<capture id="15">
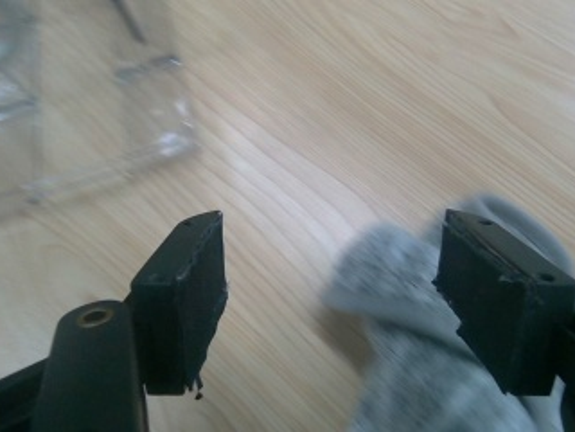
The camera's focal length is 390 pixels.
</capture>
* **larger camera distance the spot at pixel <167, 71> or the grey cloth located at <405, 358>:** the spot at pixel <167, 71>
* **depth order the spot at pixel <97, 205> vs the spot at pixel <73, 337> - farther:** the spot at pixel <97, 205>
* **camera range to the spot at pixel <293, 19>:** 26.3 centimeters
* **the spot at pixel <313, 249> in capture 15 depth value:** 19.8 centimeters
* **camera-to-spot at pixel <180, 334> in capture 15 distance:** 6.9 centimeters
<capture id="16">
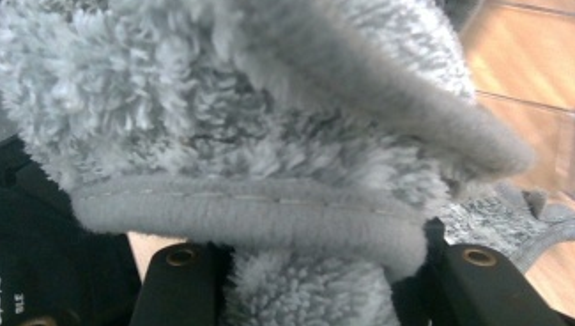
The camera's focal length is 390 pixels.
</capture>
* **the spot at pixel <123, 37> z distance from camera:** 6.5 centimeters
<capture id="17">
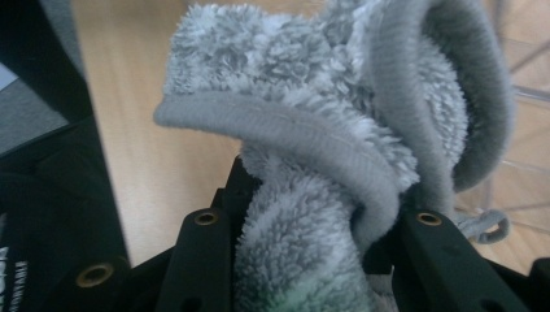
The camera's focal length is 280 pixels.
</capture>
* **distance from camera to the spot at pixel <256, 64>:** 6.9 centimeters
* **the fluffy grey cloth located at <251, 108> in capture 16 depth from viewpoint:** 6.6 centimeters
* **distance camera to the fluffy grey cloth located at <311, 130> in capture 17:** 6.5 centimeters
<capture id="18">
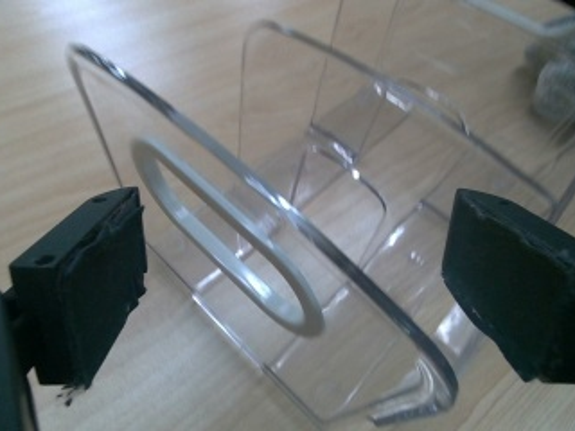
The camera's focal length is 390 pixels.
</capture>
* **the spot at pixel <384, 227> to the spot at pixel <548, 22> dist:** 34.7 centimeters
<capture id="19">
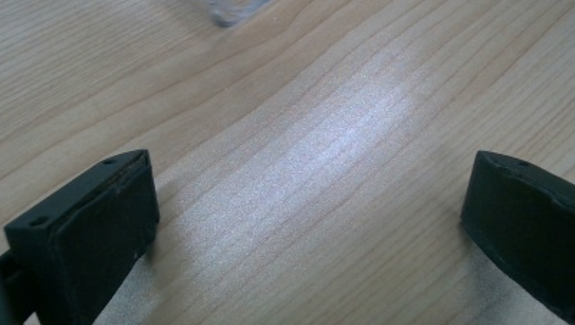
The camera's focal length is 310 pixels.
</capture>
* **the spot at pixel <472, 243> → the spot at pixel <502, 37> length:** 8.9 centimeters
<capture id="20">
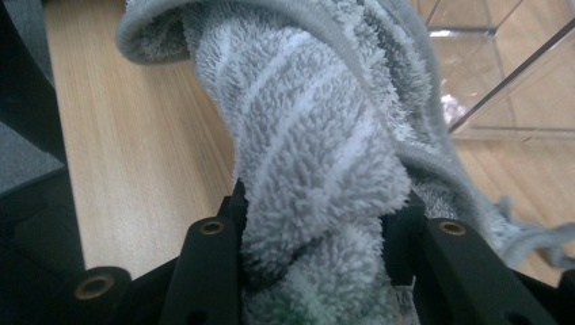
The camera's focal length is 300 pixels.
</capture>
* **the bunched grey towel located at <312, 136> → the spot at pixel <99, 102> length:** 17.6 centimeters
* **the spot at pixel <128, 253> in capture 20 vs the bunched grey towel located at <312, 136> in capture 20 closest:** the bunched grey towel located at <312, 136> in capture 20
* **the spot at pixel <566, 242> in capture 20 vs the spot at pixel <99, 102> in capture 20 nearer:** the spot at pixel <566, 242> in capture 20
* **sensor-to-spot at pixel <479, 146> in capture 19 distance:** 10.8 centimeters
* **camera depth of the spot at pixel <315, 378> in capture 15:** 17.5 centimeters
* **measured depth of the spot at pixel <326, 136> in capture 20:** 7.2 centimeters
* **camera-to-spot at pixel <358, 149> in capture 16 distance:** 6.8 centimeters
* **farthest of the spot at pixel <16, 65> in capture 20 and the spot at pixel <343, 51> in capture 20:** the spot at pixel <16, 65> in capture 20
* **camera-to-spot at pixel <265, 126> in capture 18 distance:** 30.6 centimeters
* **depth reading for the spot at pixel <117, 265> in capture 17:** 6.0 centimeters
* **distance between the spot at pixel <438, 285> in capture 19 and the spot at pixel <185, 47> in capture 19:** 12.2 centimeters
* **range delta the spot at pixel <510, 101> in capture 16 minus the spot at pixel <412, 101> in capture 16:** 13.5 centimeters
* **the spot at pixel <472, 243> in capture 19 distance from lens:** 9.5 centimeters
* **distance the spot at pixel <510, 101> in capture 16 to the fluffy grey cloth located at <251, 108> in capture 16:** 18.2 centimeters
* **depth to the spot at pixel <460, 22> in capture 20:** 19.9 centimeters
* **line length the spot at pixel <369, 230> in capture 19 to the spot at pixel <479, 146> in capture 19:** 5.1 centimeters
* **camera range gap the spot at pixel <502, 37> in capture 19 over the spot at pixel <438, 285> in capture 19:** 3.7 centimeters
